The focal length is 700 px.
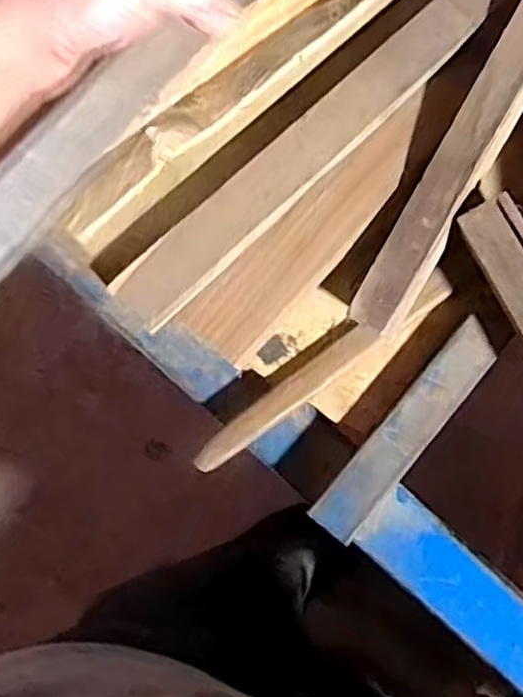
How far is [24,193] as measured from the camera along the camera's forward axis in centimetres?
35.2

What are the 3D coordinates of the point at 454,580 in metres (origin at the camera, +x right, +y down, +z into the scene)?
(0.156, 0.184, 0.550)

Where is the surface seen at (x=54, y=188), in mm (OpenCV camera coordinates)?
(-99, -79, 359)

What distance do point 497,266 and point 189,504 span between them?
45.17 inches

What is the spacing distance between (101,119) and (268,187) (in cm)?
16.6

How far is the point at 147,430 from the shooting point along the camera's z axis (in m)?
1.55

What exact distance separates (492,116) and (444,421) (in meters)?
0.24

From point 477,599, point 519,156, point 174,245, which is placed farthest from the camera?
point 519,156

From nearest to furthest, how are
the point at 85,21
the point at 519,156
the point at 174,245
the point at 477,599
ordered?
1. the point at 85,21
2. the point at 174,245
3. the point at 477,599
4. the point at 519,156

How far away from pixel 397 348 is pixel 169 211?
21.2 centimetres

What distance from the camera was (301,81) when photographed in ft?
1.79

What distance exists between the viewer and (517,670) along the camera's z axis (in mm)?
530

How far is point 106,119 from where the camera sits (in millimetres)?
357

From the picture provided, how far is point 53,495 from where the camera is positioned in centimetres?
151.6

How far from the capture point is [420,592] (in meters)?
0.55

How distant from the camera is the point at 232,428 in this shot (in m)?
0.57

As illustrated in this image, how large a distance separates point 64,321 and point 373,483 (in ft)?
3.58

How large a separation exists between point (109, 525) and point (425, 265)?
116.7 centimetres

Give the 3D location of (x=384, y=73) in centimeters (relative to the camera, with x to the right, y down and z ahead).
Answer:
(9.3, -20.7, 50.4)

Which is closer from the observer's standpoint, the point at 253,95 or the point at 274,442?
the point at 253,95

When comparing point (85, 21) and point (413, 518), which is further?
point (413, 518)

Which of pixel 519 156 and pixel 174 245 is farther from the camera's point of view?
pixel 519 156

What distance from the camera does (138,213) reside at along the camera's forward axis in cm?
52.7
